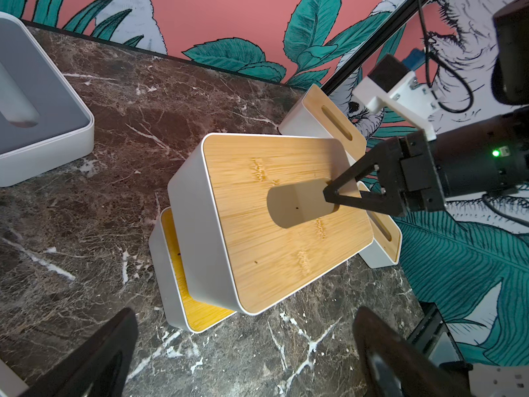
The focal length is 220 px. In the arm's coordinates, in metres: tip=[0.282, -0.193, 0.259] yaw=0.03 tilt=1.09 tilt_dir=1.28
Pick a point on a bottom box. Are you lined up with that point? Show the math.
Bottom box: at (189, 315)
Going straight down, the gripper lands at: (141, 329)
Error right in the image: about 0.026 m
Error up in the image: about 0.009 m
Image right, in the arm's axes = (cos(yaw), sin(yaw)) = (cos(0.03), sin(0.03)) = (1.000, 0.030)
Image up, in the arm's axes = (-sin(yaw), cos(yaw)) = (-0.030, 1.000)
Move = error right * image right + error up * image up = 0.026 * (1.000, 0.030) + 0.009 * (-0.030, 1.000) = (0.026, 0.010) m
Goal = tip + move = (0.282, -0.193) + (0.026, 0.010) = (0.308, -0.183) m
Length of the move = sqrt(0.026^2 + 0.010^2) = 0.028 m
Lined up (within 0.02 m)? 0.028 >= 0.02, so no
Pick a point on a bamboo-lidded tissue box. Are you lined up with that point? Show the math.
Bamboo-lidded tissue box: at (262, 235)
Going straight down, the gripper lands at: (141, 329)
Error right in the image: about 0.045 m
Error up in the image: about 0.058 m
Image right, in the arm's axes = (cos(yaw), sin(yaw)) = (cos(0.03), sin(0.03)) = (1.000, 0.030)
Image up, in the arm's axes = (-sin(yaw), cos(yaw)) = (-0.030, 1.000)
Move = error right * image right + error up * image up = 0.045 * (1.000, 0.030) + 0.058 * (-0.030, 1.000) = (0.043, 0.059) m
Goal = tip + move = (0.282, -0.193) + (0.043, 0.059) = (0.325, -0.134) m
Length of the move = sqrt(0.043^2 + 0.059^2) = 0.073 m
Lined up (within 0.02 m)? 0.073 >= 0.02, so no
